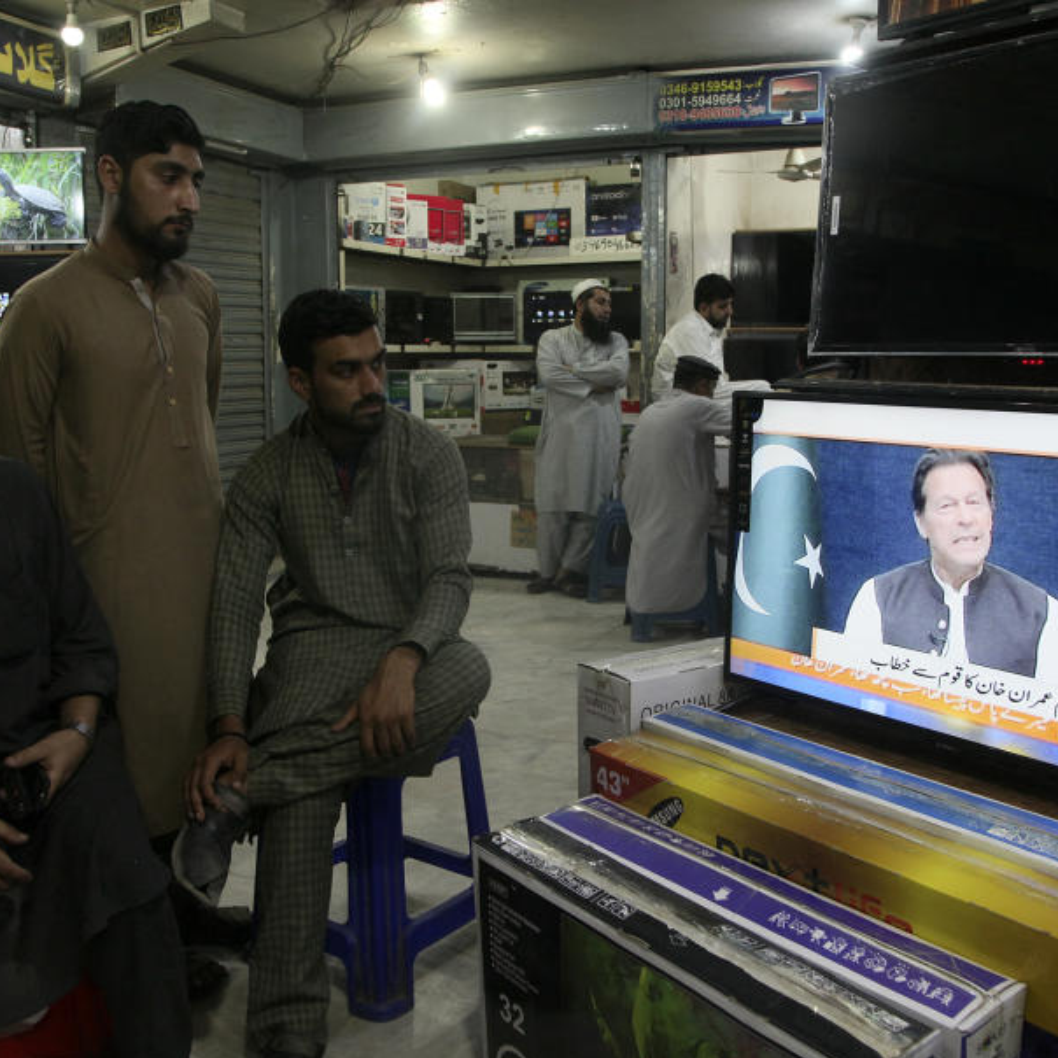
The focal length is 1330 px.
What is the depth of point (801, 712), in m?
2.443
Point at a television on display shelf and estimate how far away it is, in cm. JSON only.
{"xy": [1043, 582], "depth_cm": 201.5}
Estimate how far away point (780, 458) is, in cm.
237.6
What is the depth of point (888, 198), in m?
2.282
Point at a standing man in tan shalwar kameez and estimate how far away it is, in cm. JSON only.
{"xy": [135, 445], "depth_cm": 245.1}
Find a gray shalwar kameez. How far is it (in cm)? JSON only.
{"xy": [328, 666], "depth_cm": 251.1}
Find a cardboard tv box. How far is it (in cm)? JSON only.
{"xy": [927, 890], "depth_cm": 181.5}
